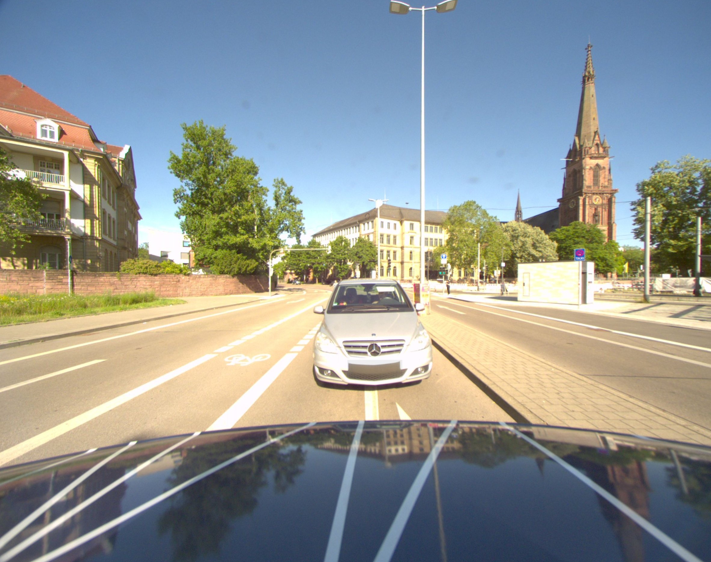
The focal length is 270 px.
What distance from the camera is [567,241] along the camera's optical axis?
77.0 metres

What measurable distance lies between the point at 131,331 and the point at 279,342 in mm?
6730

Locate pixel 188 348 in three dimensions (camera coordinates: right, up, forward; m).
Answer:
(-4.50, -1.82, 7.52)

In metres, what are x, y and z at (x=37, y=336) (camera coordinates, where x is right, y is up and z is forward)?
(-10.08, -1.76, 8.93)

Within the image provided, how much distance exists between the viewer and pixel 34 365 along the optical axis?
20.4 feet

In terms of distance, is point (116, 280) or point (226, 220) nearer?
point (116, 280)

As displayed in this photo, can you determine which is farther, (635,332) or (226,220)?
(226,220)

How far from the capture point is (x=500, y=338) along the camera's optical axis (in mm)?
7586

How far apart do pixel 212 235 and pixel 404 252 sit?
57.0 m

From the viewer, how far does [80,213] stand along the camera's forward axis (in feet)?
98.8

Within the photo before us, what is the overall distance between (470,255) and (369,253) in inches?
912

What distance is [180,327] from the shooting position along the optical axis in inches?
439

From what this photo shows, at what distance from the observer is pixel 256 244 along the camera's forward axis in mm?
31654

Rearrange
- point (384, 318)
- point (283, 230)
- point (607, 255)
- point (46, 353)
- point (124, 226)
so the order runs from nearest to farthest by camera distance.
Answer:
point (384, 318) → point (46, 353) → point (283, 230) → point (124, 226) → point (607, 255)

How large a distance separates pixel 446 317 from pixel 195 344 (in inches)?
369

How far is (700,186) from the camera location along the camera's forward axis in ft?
129

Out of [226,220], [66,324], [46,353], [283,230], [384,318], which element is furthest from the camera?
[283,230]

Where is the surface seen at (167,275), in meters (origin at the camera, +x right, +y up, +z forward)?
(-17.03, 0.52, 25.34)

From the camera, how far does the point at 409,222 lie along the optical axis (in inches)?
3137

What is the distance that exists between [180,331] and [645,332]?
52.2ft

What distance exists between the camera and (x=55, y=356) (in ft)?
22.8

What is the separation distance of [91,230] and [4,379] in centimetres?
3422

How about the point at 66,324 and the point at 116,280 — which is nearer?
the point at 66,324
